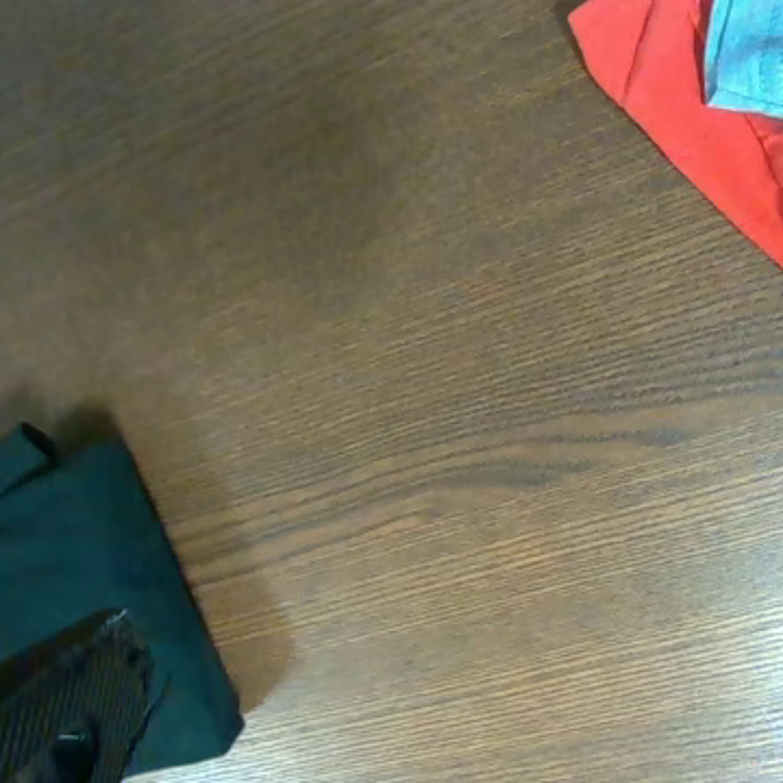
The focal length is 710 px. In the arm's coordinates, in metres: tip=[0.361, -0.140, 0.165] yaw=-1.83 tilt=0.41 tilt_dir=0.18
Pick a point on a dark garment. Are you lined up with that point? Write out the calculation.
Dark garment: pixel (35, 547)
Going straight down, the gripper lands at: (553, 455)
Error right in the image ≈ -0.216 m
Error up in the image ≈ -0.046 m
Image right, in the arm's axes = (cos(yaw), sin(yaw)) = (cos(-1.83), sin(-1.83)) = (-0.256, -0.967)
Image up, in the arm's axes = (-sin(yaw), cos(yaw)) = (0.967, -0.256)
Move = error right × image right + error up × image up = -0.216 × (-0.256, -0.967) + (-0.046) × (0.967, -0.256) = (0.011, 0.221) m
Goal = tip + move = (0.361, -0.140) + (0.011, 0.221) = (0.372, 0.081) m
Length of the move = √(0.011² + 0.221²) = 0.221 m
Lined up (within 0.02 m)? 0.221 ≥ 0.02, so no
